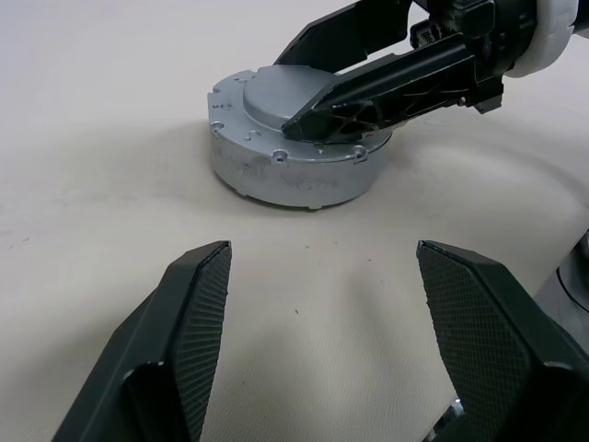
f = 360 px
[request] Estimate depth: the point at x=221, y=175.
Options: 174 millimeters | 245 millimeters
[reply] 174 millimeters
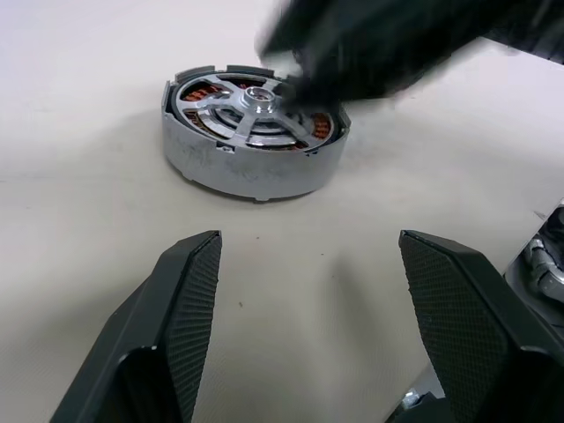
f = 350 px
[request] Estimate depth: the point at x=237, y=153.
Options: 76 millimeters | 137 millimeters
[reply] 137 millimeters
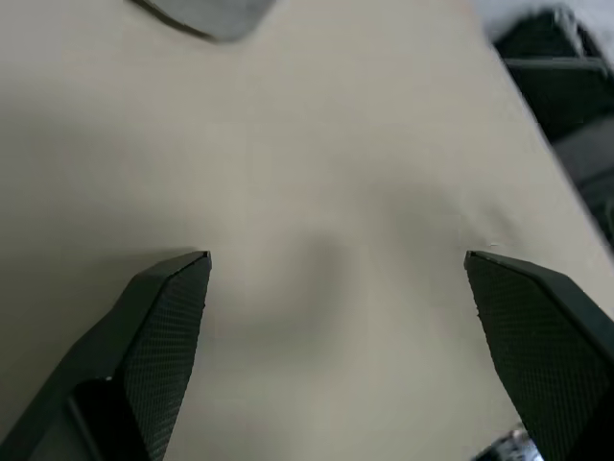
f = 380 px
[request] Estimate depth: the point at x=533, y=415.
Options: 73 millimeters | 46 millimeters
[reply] 73 millimeters
